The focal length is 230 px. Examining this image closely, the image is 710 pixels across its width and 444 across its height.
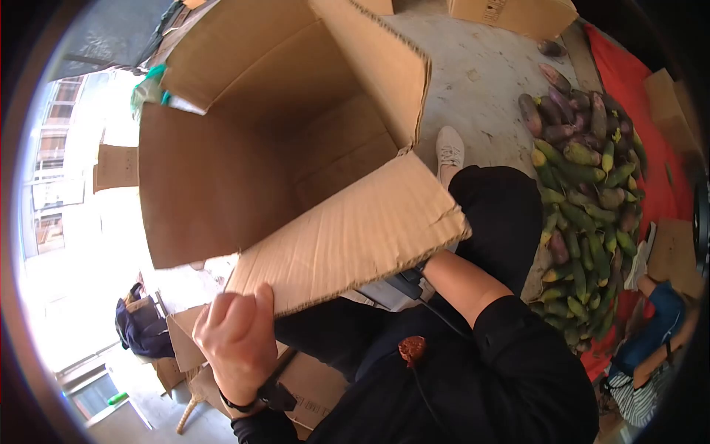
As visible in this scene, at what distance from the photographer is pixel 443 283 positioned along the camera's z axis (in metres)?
0.323

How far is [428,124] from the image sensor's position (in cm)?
69.0

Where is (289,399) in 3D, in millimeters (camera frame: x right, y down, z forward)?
(-90, 210, 197)

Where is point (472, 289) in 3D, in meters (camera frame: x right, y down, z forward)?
(0.149, 0.094, 0.283)

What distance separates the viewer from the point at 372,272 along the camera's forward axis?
15.1 cm

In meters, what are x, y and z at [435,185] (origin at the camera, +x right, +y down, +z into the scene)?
(0.057, -0.030, 0.179)

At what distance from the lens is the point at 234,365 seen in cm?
12.9

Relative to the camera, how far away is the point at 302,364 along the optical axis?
583mm

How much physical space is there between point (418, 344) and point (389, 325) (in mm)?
213

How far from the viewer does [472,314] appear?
0.289 m

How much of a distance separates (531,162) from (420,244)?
2.492 feet

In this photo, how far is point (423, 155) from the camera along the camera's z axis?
0.705 metres

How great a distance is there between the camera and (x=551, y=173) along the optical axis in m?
0.585

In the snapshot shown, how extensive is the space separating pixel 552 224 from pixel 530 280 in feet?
0.743

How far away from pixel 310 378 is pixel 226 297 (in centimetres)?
54.3

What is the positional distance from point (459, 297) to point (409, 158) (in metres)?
0.210

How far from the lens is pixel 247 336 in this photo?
142mm
